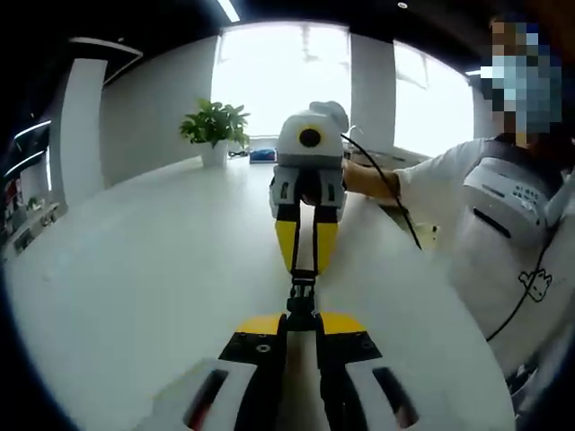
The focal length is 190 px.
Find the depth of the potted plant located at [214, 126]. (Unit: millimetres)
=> ~764 mm
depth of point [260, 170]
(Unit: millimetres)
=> ~694 mm
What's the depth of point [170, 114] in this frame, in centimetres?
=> ~181.3 cm
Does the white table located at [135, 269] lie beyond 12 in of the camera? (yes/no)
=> No
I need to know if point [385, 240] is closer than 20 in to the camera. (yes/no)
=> Yes
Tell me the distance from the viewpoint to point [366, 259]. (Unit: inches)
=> ~8.0 in
